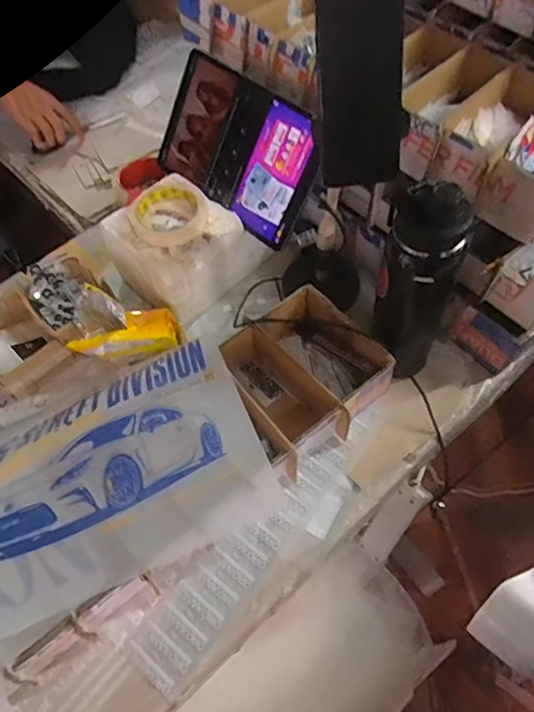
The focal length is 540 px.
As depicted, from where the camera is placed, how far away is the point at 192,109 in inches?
28.71

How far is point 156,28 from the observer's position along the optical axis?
1207 mm

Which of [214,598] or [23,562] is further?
[214,598]

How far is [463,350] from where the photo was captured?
710mm

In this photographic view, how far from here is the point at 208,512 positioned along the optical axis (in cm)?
54.1

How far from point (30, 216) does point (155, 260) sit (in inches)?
41.02

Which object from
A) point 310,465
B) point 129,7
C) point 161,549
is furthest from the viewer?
point 129,7

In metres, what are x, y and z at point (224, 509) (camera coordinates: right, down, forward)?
(-0.043, 0.156, 0.544)

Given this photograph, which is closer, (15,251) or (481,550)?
(481,550)

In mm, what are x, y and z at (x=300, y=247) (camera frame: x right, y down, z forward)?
(49, -158, 785)

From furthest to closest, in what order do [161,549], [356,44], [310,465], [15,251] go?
[15,251]
[310,465]
[161,549]
[356,44]

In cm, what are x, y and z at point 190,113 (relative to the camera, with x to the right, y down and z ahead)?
(-10.4, -33.1, 73.2)

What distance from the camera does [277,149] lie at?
2.181ft

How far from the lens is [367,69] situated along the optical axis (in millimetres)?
480

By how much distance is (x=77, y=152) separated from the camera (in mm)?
992

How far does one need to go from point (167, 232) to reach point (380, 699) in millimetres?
792

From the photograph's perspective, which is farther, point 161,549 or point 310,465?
point 310,465

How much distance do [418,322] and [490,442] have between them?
0.91 m

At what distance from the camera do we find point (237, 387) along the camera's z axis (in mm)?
600

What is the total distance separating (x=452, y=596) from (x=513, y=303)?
2.985 ft

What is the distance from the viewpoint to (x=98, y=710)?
0.52 m

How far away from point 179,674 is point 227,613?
0.07 m

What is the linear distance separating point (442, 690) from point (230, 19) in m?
1.36
